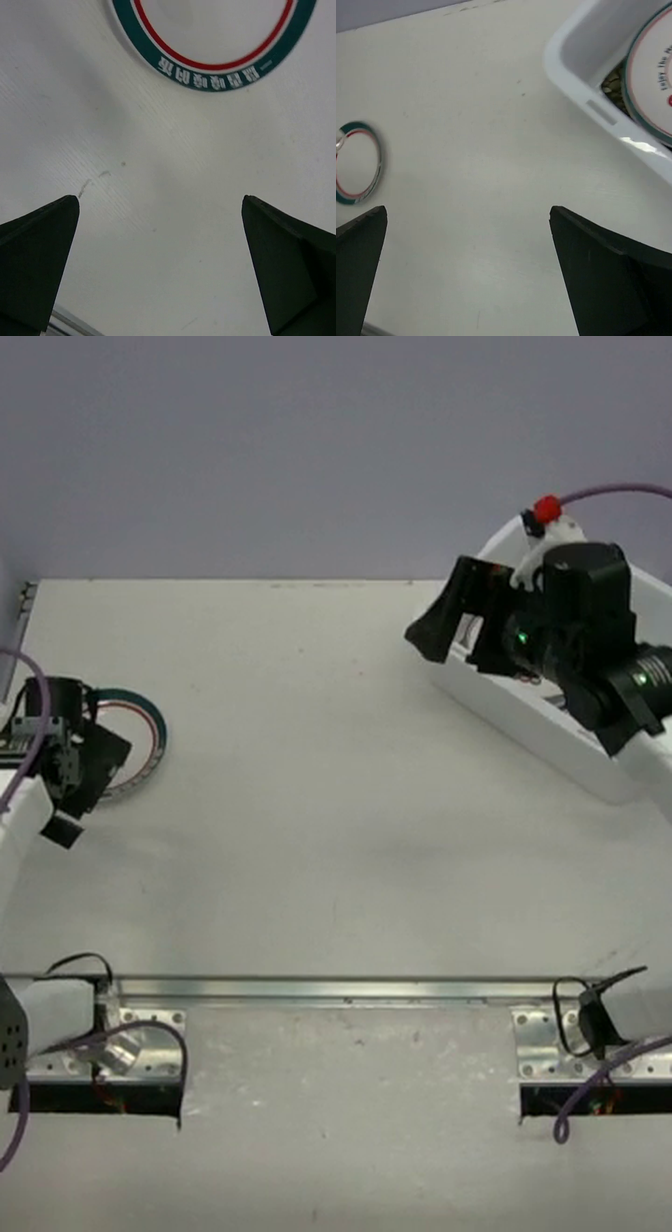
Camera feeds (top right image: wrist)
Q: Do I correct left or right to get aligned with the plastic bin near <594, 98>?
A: right
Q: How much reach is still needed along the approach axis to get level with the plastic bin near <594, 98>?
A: 17.0 centimetres
